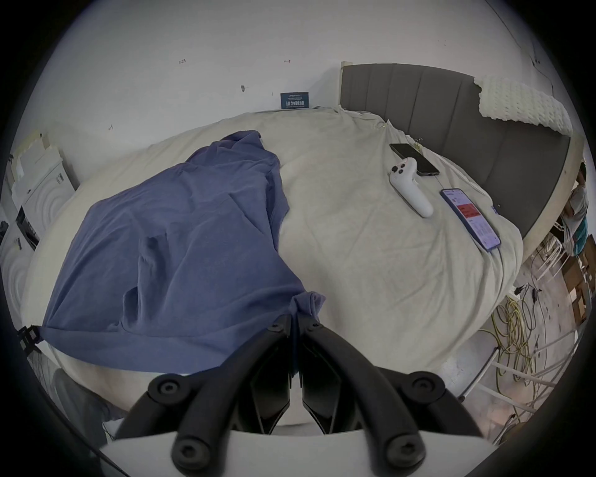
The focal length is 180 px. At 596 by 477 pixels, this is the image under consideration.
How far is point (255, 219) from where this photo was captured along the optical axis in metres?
0.22

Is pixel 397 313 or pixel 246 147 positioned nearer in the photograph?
pixel 397 313

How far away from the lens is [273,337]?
0.08 meters

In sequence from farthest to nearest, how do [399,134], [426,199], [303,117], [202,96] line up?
[202,96], [303,117], [399,134], [426,199]

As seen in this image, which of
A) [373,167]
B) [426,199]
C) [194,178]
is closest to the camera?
[426,199]

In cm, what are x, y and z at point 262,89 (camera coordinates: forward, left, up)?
(78.7, 21.5, 88.4)

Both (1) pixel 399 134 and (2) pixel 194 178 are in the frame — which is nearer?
(2) pixel 194 178

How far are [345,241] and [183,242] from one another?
20.8 centimetres

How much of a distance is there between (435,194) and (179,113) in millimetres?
1289

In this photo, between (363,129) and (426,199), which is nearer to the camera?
(426,199)

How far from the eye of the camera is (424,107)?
1.137 ft

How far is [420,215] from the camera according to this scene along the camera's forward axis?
9.77 inches

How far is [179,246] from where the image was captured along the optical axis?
0.20 m

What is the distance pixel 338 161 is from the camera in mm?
341

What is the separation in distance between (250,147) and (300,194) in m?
0.19

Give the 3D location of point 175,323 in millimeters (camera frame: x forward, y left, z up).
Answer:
(141, 127, -88)

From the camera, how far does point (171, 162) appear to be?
1.366ft

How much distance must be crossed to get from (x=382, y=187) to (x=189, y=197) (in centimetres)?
34.1

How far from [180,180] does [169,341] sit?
0.949 ft

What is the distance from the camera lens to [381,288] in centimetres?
17.5

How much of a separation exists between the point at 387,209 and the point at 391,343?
197mm

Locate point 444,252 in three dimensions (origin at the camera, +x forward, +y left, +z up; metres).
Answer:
(0.198, -0.211, -0.020)

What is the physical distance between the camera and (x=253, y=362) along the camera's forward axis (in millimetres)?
58
